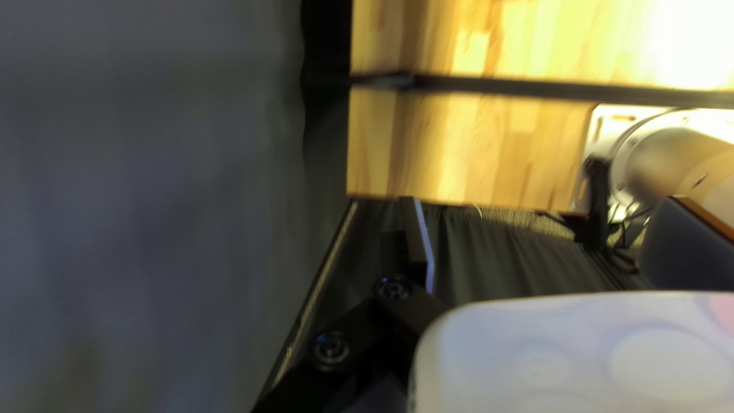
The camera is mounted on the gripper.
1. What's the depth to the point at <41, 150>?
247 mm
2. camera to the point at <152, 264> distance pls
355 mm
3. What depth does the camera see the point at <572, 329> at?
72 mm
